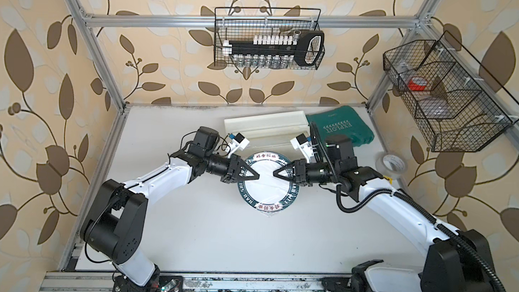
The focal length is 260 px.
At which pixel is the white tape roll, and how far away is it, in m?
(389, 164), 1.024 m
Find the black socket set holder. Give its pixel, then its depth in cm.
(306, 48), 85.6 cm
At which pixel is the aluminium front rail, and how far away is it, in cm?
(52, 291), 76.7 cm
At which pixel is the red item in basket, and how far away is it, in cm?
(419, 83), 82.4 cm
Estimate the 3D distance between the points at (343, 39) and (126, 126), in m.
0.969
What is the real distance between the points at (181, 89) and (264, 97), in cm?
38.7
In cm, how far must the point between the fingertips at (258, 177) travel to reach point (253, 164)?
4.2
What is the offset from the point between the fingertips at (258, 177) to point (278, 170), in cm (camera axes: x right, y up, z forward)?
5.8, 2.4, -1.2
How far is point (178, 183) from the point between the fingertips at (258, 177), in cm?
26.3
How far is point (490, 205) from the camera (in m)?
0.697
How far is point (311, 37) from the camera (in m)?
0.824
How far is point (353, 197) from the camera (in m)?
0.608
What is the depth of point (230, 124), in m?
1.051
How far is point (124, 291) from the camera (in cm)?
74.8
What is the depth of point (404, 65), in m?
0.880
